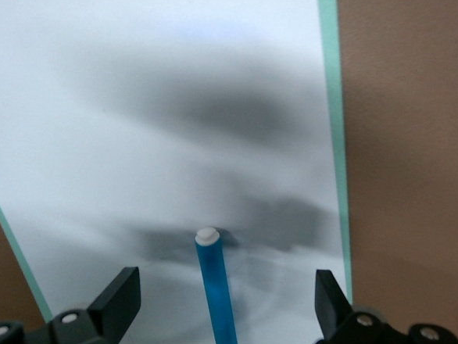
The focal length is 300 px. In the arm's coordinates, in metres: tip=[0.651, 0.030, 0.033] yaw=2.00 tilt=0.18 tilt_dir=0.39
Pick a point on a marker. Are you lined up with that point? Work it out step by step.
Marker: at (217, 290)
Going straight down, the gripper lands at: (233, 242)
Error right in the image ≈ -0.010 m
Error up in the image ≈ -0.027 m
Image right, in the arm's axes = (cos(yaw), sin(yaw)) = (cos(2.00), sin(2.00)) = (-0.416, 0.909)
Image up, in the arm's axes = (-sin(yaw), cos(yaw)) = (-0.909, -0.416)
Move = error right × image right + error up × image up = -0.010 × (-0.416, 0.909) + (-0.027) × (-0.909, -0.416) = (0.029, 0.002) m
Goal = tip + move = (0.651, 0.030) + (0.029, 0.002) = (0.680, 0.032) m
Length of the move = √(0.029² + 0.002²) = 0.029 m
Lined up (within 0.02 m)? 0.029 ≥ 0.02, so no
